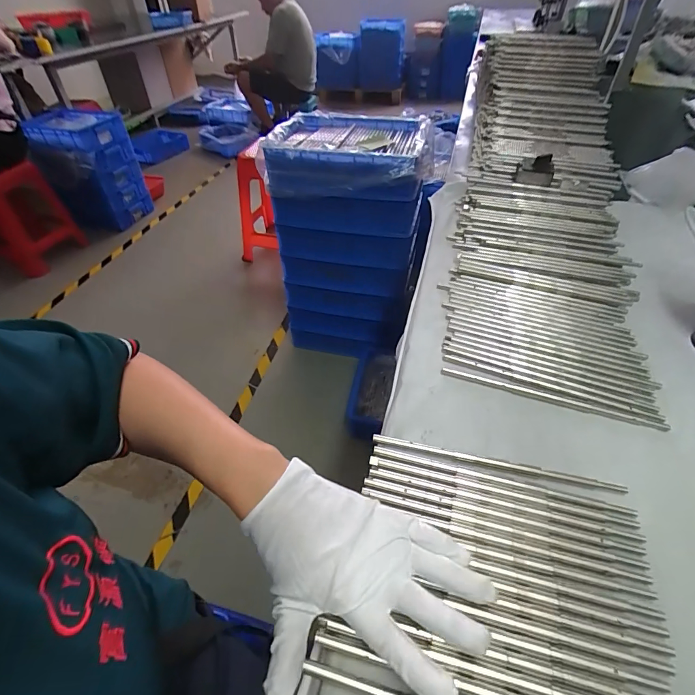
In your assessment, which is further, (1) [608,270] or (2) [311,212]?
(2) [311,212]

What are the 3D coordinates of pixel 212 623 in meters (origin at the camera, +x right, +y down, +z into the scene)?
(-0.134, 0.273, 0.386)

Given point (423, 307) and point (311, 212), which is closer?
point (423, 307)

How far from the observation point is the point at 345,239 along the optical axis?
1109 millimetres

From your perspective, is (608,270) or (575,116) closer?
(608,270)

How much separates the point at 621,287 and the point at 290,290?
965 mm

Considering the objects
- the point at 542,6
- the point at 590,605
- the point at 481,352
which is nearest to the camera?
the point at 590,605

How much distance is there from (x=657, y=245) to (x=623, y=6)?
142.7cm

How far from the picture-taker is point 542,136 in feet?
2.487

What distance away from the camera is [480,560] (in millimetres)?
286

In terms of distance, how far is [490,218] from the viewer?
2.026 ft

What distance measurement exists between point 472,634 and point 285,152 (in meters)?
1.045

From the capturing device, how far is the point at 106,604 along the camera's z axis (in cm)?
21.1

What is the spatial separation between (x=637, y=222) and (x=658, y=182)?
6.55 inches

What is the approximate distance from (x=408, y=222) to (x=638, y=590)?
91.4cm

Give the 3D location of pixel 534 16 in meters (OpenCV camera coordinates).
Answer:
(1.002, -1.781, 2.105)

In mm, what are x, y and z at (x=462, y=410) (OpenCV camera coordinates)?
(113, 62, 388)

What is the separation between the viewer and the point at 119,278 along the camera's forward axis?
1929 mm

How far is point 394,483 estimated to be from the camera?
328 mm

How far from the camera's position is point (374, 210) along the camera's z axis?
1029 mm

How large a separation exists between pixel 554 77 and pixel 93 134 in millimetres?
2116

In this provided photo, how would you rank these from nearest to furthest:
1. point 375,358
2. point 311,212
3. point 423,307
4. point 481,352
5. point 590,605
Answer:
point 590,605, point 481,352, point 423,307, point 311,212, point 375,358

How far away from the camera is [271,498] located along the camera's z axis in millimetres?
266
